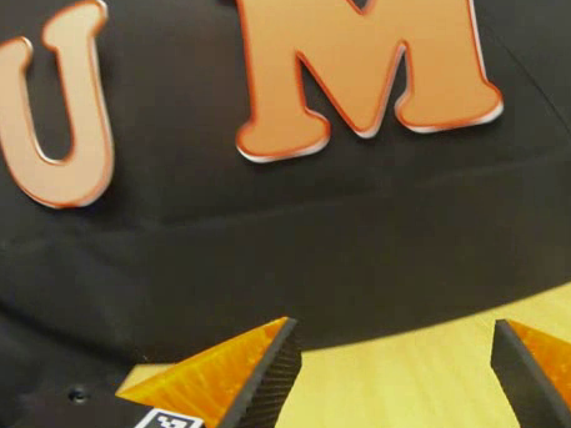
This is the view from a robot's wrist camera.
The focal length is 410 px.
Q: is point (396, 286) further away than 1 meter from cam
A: no
